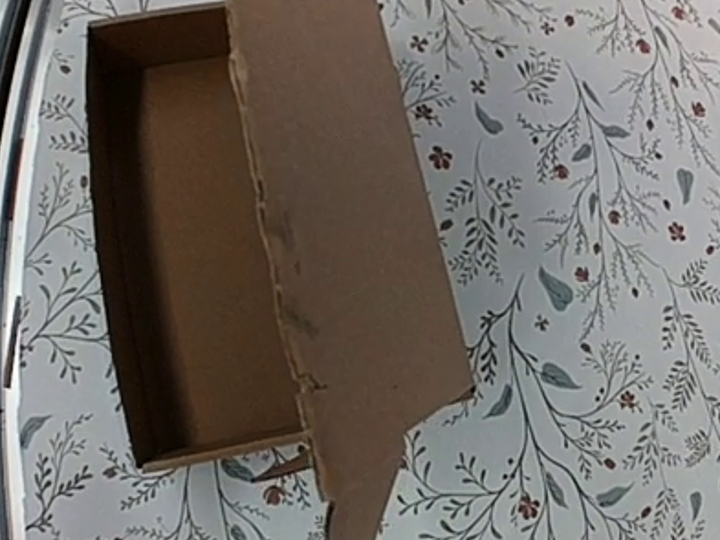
Now determine: the surface at (403,11) or the surface at (147,140), which is farther from the camera? surface at (403,11)
Now determine: the surface at (447,229) or the surface at (26,531), which is farther from the camera? surface at (447,229)
What's the camera's distance to the surface at (673,407) (cm)? Roughly is fine. 41
Tell me the distance from the camera to the surface at (519,475). In cm, please. Roughly is fine. 38
What depth does the camera see the surface at (632,324) at (cm)? Roughly is fine. 42
